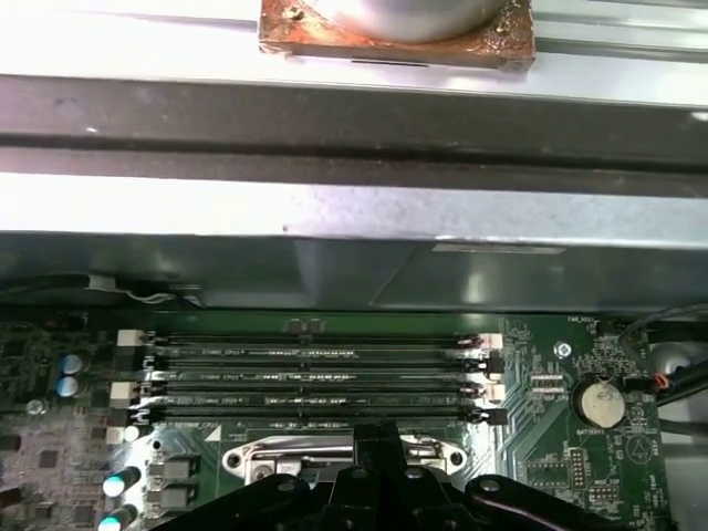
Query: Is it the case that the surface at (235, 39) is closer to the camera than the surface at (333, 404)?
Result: No
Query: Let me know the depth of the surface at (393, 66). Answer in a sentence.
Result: The surface at (393, 66) appears at a camera distance of 24.6 cm.
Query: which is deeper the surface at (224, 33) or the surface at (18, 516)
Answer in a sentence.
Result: Between the surface at (224, 33) and the surface at (18, 516), the more distant from the lens is the surface at (224, 33).
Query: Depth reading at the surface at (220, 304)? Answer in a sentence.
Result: The surface at (220, 304) sits 18.9 cm from the camera.
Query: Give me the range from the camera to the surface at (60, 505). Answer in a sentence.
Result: Relative to the camera, the surface at (60, 505) sits at a depth of 17.3 cm.
